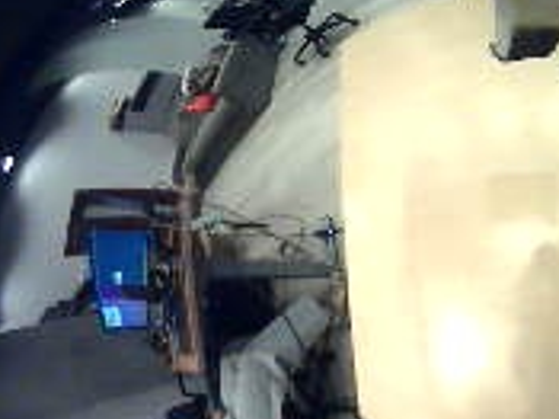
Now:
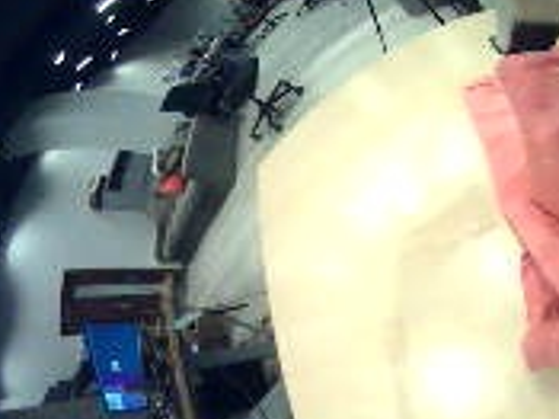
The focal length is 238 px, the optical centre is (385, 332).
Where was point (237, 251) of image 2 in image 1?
[262, 173]
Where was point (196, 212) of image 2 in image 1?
[222, 134]
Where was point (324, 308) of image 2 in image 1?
[434, 160]
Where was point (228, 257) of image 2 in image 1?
[251, 179]
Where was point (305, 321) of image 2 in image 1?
[398, 177]
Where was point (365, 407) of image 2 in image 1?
[477, 284]
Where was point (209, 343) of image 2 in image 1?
[219, 267]
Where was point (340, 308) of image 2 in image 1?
[460, 159]
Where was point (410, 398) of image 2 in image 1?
[551, 271]
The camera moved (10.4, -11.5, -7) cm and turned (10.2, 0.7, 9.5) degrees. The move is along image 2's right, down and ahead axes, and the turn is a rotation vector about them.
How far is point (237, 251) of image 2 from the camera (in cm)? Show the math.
Same point in image 1: (262, 173)
Lens distortion: too large to triangulate
Estimated depth ≈ 204.0 cm
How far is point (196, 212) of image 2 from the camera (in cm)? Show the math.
Same point in image 1: (222, 134)
Lens distortion: too large to triangulate
Estimated depth ≈ 223.3 cm
